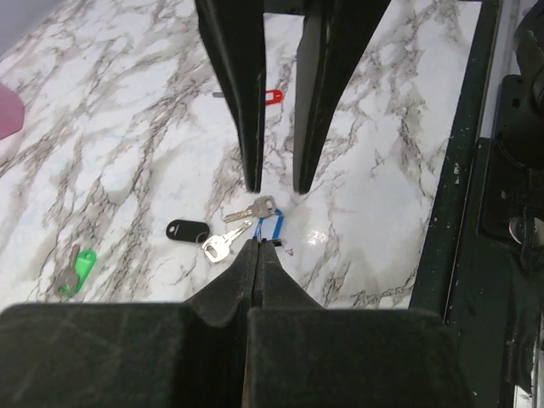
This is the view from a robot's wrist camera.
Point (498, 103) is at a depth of 0.35 m.
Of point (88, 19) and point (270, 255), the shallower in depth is point (270, 255).
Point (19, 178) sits 0.41 m from the camera.
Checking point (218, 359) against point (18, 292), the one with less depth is point (218, 359).
